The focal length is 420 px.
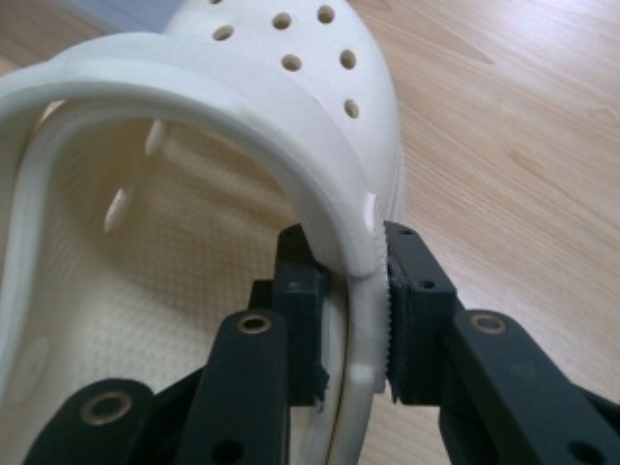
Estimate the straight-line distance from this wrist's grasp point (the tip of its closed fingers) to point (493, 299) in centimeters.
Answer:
13.1

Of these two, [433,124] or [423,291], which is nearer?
[423,291]

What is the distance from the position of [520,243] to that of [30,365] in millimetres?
217

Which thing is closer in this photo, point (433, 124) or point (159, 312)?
point (159, 312)

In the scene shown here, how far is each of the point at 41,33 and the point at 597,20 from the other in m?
0.346

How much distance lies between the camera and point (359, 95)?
4.91 inches

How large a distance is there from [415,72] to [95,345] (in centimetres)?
22.0

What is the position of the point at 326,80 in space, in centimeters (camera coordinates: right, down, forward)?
(0.5, -4.4, 12.1)

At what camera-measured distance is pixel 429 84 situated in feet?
0.816

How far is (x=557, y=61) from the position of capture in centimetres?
26.1

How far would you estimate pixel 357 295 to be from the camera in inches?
3.18

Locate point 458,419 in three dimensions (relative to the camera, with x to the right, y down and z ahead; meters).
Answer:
(0.025, 0.031, 0.070)

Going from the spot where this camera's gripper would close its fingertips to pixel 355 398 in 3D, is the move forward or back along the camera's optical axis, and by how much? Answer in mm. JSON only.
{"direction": "back", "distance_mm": 30}

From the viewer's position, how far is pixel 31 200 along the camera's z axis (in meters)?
0.089

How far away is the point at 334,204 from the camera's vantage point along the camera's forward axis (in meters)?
0.073

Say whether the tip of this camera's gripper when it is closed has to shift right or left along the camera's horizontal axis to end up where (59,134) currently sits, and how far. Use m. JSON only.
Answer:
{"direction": "left", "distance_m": 0.058}

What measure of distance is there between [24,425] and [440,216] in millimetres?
192

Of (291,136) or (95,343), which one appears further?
(95,343)

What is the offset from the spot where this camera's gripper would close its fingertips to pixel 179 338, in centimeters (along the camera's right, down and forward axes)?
(-5.7, 3.3, 4.3)

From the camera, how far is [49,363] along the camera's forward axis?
0.118 meters

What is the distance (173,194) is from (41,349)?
0.233ft

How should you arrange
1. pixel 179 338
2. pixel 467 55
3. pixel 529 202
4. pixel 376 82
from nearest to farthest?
pixel 376 82 → pixel 179 338 → pixel 529 202 → pixel 467 55

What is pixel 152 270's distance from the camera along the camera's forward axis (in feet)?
0.521

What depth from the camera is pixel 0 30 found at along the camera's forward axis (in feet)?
0.784

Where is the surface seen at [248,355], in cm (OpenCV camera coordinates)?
(-0.9, 1.8, 6.3)

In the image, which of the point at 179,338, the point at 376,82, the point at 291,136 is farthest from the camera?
the point at 179,338

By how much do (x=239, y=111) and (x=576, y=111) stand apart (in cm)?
25.7
